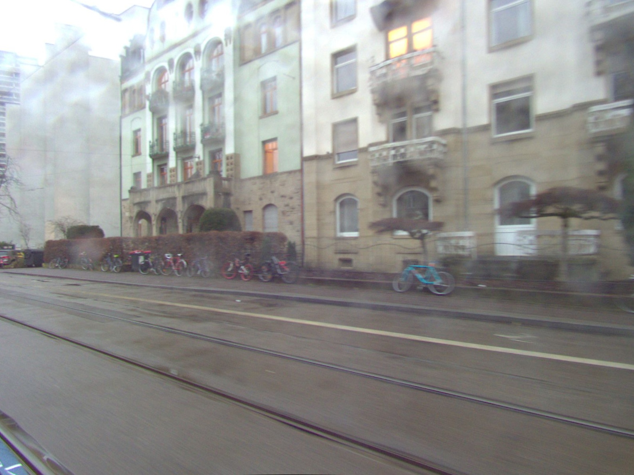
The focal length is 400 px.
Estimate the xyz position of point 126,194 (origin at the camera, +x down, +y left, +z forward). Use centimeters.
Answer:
(-352, 1607, 3241)

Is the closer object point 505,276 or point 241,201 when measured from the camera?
point 505,276

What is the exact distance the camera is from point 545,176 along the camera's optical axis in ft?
48.0

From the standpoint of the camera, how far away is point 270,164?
80.6 ft

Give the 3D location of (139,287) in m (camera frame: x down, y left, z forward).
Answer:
(1.88, 6.83, 14.82)

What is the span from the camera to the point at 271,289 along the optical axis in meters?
12.6

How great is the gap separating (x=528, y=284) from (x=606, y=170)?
16.8 feet

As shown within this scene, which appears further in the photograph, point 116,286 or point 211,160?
point 211,160

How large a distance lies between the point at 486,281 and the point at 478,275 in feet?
1.43

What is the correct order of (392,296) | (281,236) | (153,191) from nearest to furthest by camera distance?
(392,296), (281,236), (153,191)

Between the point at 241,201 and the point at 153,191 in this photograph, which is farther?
the point at 153,191

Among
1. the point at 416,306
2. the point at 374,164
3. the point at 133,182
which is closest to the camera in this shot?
the point at 416,306

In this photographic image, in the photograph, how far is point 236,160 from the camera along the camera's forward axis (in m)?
23.8

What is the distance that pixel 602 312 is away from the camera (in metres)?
8.43

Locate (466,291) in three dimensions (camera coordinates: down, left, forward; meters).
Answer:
(1.34, -3.75, 10.21)

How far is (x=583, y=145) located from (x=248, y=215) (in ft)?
54.5

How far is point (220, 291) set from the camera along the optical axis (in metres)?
12.6

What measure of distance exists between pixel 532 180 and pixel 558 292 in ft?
23.8

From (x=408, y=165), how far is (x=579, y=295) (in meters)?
8.52

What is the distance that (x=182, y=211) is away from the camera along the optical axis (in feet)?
79.7

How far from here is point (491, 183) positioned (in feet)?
51.6

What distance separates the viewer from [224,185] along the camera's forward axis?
77.0 feet

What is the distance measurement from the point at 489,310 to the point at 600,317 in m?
2.10
